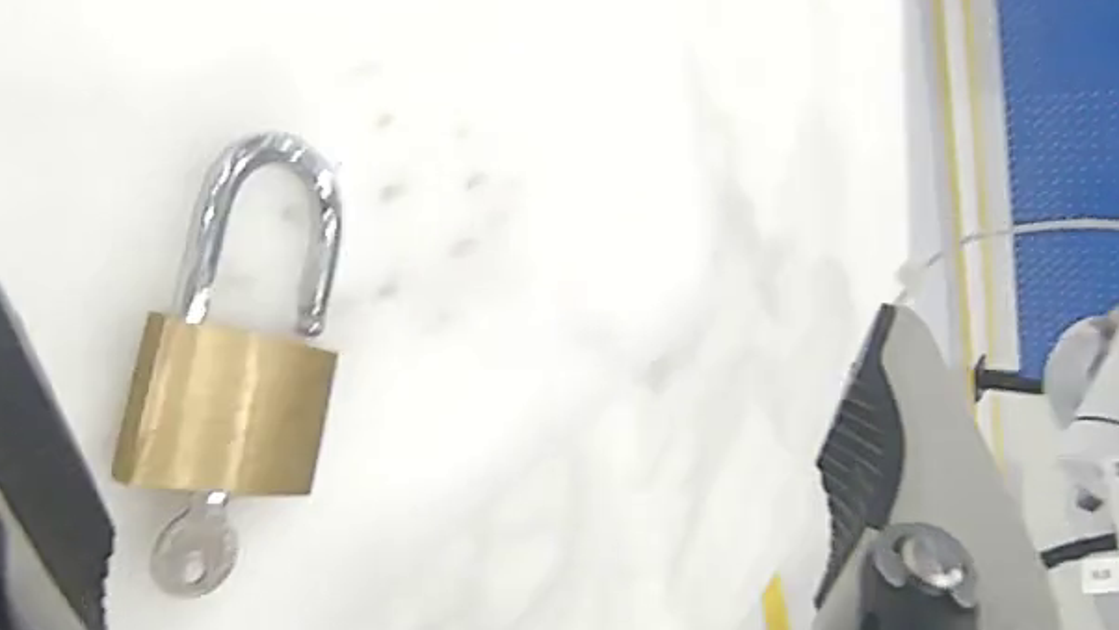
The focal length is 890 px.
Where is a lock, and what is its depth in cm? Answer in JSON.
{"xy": [222, 420], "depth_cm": 17.9}
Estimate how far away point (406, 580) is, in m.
0.24
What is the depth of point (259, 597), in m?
0.21
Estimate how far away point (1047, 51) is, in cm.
256.3
